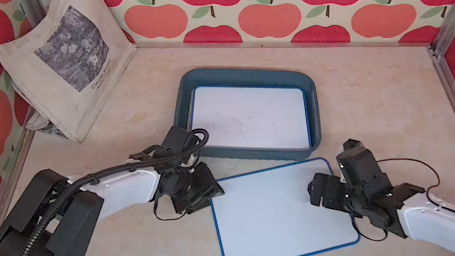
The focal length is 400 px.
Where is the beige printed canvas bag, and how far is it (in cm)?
(63, 71), 104.1 cm
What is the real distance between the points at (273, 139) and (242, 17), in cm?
39.4
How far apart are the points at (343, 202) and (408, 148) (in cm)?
31.5
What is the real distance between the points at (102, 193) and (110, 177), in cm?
5.4
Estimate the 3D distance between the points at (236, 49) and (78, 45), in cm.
46.5
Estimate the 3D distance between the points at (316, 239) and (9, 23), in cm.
92.4
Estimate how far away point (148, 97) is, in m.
1.11
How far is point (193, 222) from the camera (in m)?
0.89
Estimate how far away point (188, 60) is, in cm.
121.1
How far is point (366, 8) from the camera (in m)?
1.18
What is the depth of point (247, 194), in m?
0.95
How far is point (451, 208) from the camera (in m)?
0.57
